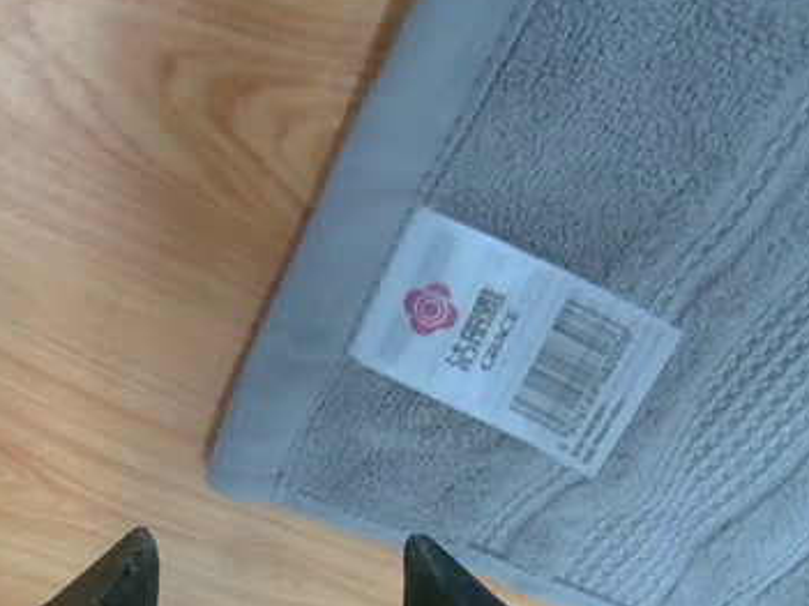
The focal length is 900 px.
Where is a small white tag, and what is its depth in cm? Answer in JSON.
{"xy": [482, 326], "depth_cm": 16.8}
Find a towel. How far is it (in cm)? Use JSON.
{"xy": [713, 93], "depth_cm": 14.7}
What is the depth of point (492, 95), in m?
0.14
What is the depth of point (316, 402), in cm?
17.6
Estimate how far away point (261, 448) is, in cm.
17.8
